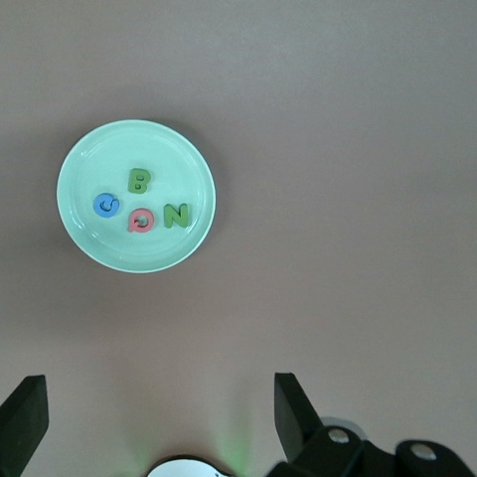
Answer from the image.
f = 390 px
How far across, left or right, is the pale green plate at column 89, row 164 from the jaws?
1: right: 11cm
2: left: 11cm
2: left: 11cm
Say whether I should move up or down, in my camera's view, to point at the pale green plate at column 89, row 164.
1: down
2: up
2: up
